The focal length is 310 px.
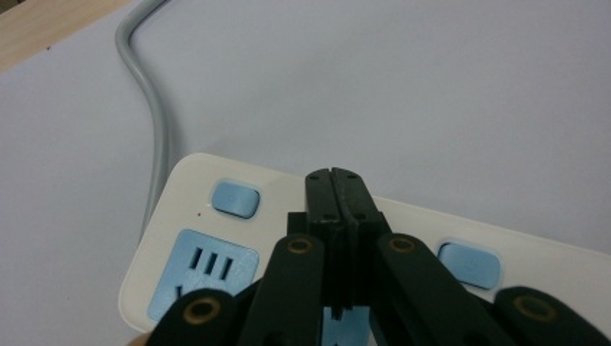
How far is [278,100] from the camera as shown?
0.552ft

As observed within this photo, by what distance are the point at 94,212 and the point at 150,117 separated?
5.9 centimetres

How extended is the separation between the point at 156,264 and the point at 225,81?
106mm

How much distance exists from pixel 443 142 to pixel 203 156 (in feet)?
0.359

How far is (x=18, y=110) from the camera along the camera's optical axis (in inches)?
7.61

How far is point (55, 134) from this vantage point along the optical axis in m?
0.183

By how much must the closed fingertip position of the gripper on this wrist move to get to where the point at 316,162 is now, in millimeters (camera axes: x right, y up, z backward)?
(-4, 13, -40)

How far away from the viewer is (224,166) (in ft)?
0.417

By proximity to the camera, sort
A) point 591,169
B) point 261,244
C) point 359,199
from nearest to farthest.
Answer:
point 359,199 < point 261,244 < point 591,169

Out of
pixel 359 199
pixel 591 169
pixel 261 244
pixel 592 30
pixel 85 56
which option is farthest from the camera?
pixel 85 56

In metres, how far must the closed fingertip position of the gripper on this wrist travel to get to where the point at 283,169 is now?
0.047

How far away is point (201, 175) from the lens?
12.7 centimetres

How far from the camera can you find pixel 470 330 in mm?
47

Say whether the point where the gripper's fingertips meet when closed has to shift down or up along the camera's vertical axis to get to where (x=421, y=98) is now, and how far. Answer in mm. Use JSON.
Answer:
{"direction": "up", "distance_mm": 45}

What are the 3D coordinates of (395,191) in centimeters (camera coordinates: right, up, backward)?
(4.1, -0.8, -14.4)

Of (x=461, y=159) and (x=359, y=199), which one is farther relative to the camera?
(x=461, y=159)

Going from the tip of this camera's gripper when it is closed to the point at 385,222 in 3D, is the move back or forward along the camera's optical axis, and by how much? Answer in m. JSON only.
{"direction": "back", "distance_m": 0.034}

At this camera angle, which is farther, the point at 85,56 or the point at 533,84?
the point at 85,56

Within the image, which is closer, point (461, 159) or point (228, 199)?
point (228, 199)

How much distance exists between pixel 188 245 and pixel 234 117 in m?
0.077

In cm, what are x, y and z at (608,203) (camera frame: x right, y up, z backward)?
(12.7, -1.3, -13.0)

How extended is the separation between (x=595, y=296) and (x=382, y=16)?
0.518 feet

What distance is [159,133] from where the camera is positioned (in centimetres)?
16.1

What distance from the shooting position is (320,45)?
177 millimetres

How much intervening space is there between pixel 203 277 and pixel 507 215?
0.418 ft

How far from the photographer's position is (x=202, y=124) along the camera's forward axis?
0.170 meters

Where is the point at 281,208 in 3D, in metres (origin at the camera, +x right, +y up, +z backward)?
(-0.009, -0.013, -0.117)
